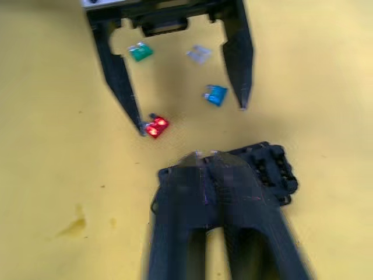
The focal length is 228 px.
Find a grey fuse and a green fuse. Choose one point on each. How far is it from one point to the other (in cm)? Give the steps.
Grey fuse: at (198, 54), depth ≈ 22.2 cm
Green fuse: at (140, 52), depth ≈ 21.3 cm
Difference in the image plane ≈ 5.5 cm
Depth difference = 22.2 - 21.3 = 0.9 cm
Distance = √(difference in the image plane² + depth difference²) = √(5.5² + 0.9²) = 5.6 cm
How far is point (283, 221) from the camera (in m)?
0.061
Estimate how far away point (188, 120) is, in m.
0.198
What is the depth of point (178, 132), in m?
0.194
